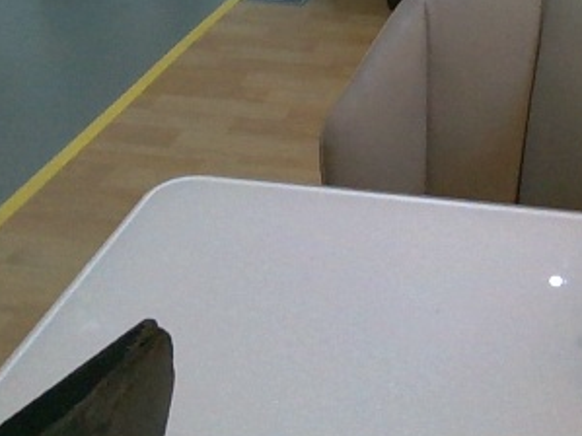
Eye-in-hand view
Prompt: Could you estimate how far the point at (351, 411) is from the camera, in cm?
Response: 55.2 cm

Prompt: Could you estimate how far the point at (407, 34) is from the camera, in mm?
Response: 854 mm

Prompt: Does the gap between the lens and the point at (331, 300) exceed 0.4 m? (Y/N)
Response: Y

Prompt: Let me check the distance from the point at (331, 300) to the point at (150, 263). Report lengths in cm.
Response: 17.5 cm

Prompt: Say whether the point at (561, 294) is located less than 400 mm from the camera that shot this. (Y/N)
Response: N

